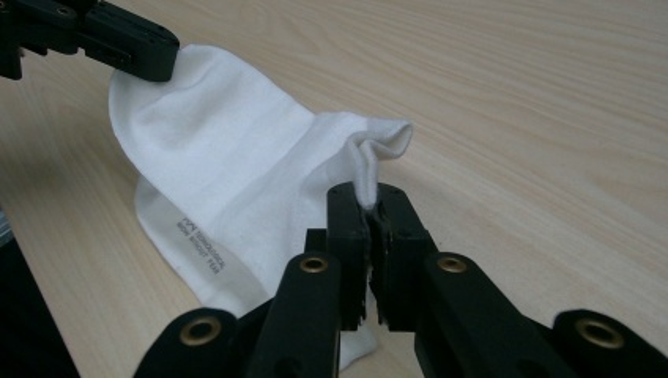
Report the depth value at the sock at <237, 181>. approx. 16.2 centimetres
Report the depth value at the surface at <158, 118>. approx. 17.5 centimetres
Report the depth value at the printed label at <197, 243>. approx. 19.3 centimetres
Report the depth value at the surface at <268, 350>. approx. 4.9 centimetres
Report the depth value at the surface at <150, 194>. approx. 21.9 centimetres
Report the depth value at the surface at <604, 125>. approx. 19.5 centimetres
